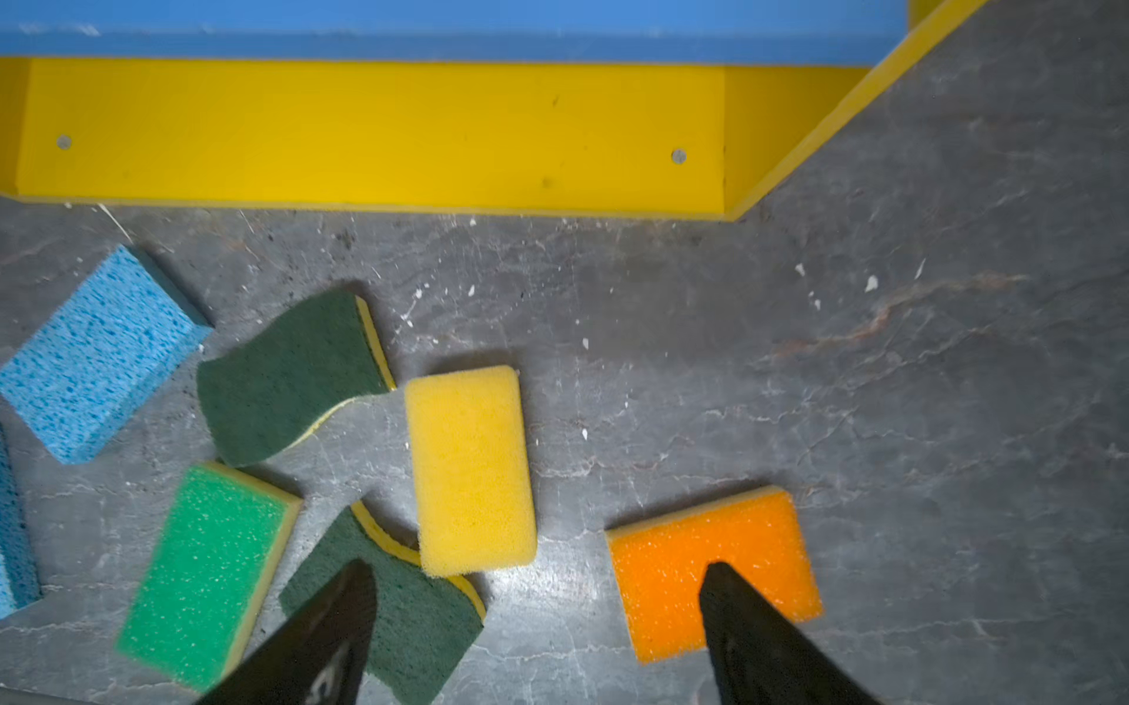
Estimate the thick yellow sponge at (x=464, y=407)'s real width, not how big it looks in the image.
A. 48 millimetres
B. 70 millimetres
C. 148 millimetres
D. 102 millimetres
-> B
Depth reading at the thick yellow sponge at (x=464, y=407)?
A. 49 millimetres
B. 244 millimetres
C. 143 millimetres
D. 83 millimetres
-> B
